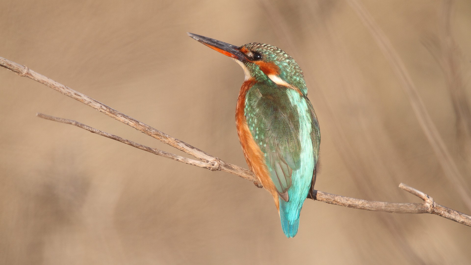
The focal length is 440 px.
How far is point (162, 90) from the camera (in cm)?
35.4
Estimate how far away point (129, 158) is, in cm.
34.9
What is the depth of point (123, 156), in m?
0.348
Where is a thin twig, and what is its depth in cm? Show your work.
Pixel: (132, 143)
Opposite edges: (37, 113), (216, 169)
Span in pixels = √((216 − 37)² + (169 − 113)²) = 188 px
Physical span ≈ 10.1 cm
Distance from the camera = focal length × physical span ÷ span in pixels = 440 × 10.1 ÷ 188 = 23.6 cm
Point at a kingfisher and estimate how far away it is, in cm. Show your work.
Pixel: (275, 125)
Opposite edges: (252, 43), (294, 235)
Span in pixels = √((294 − 252)² + (235 − 43)²) = 197 px
Physical span ≈ 12.9 cm
Distance from the camera = focal length × physical span ÷ span in pixels = 440 × 12.9 ÷ 197 = 28.8 cm
